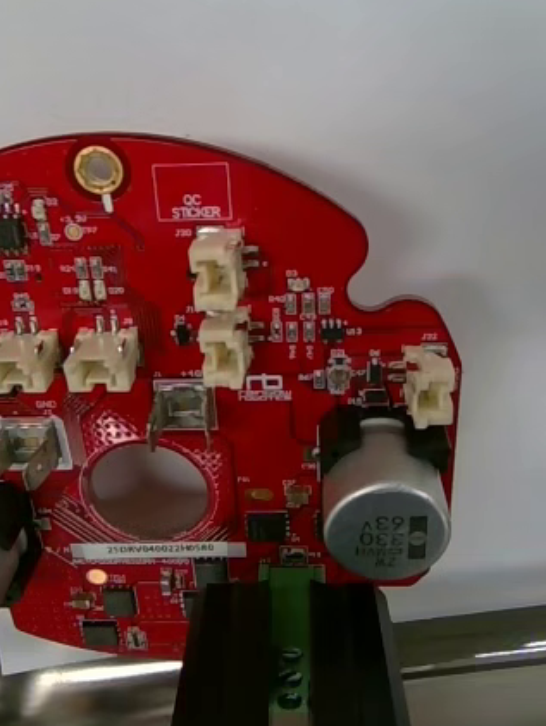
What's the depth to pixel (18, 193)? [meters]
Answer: Around 0.087 m.
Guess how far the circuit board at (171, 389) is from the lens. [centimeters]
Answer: Roughly 9.9 cm.
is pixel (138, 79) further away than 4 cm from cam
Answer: yes
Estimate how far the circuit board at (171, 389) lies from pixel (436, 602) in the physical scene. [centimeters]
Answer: Around 7.7 cm.
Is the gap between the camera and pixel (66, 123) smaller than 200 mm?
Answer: yes
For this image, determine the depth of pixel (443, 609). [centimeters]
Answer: 14.2 cm or so.
